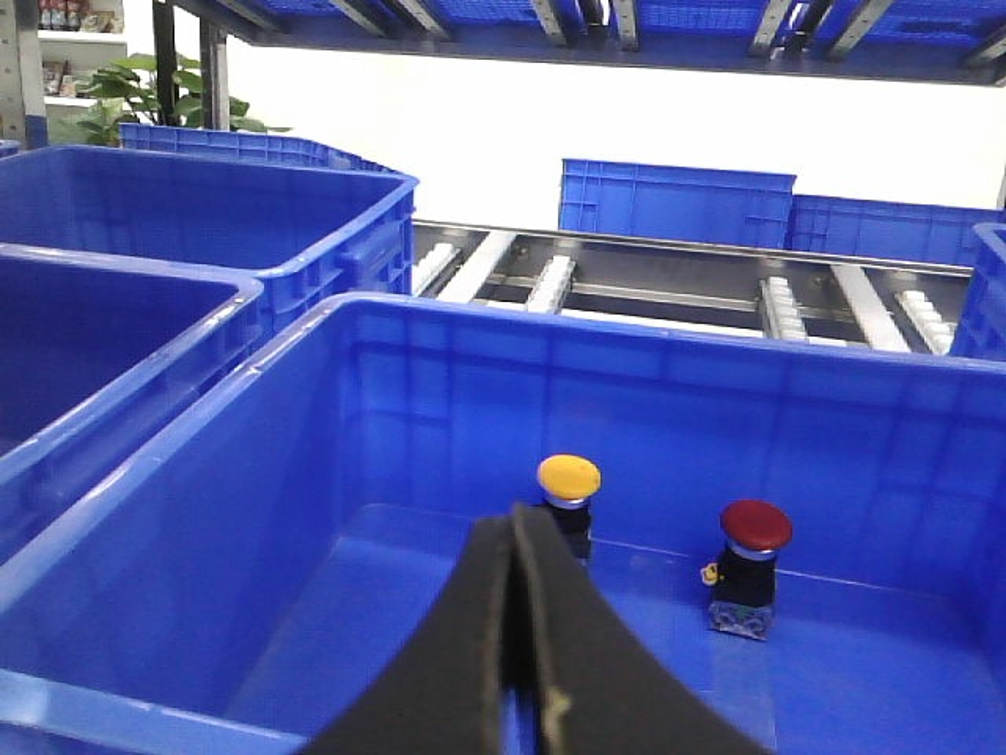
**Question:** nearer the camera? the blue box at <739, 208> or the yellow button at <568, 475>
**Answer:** yellow button

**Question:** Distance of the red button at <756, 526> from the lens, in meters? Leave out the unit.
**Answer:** 0.410

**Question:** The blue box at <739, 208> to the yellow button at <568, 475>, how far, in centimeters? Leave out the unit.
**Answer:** 88.2

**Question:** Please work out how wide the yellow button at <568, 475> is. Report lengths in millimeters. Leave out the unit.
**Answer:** 35

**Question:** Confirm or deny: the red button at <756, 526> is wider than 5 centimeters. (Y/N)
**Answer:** N

